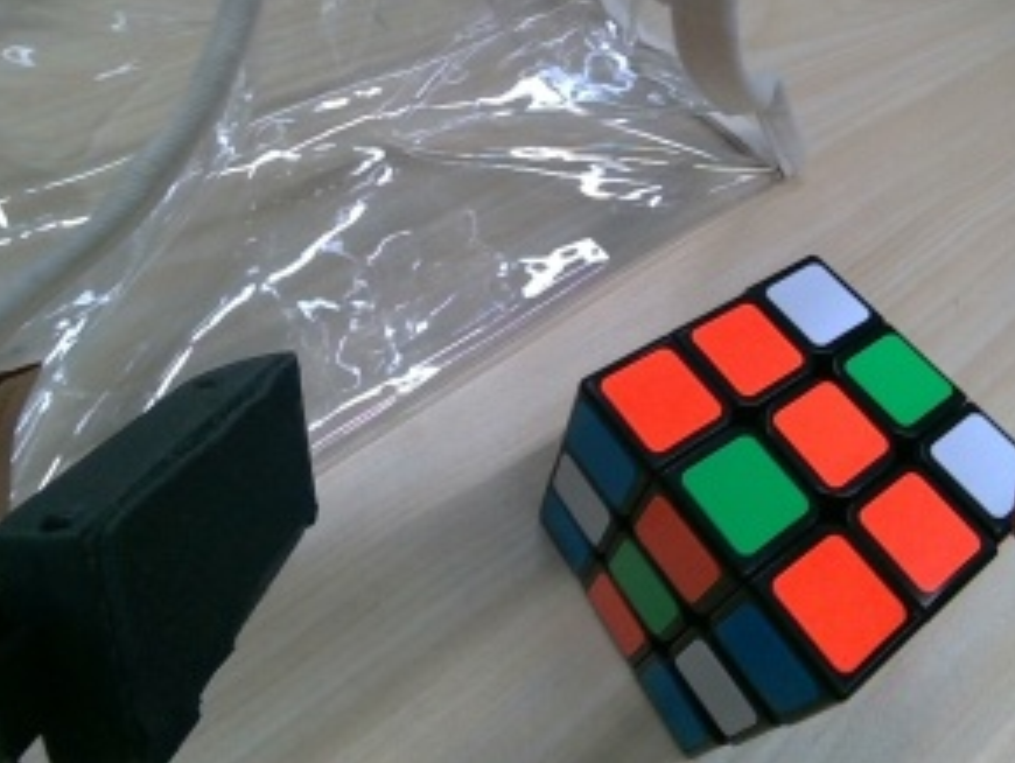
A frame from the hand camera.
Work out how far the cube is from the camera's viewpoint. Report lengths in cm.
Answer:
11.3 centimetres.
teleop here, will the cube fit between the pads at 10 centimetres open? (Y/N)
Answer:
Y.
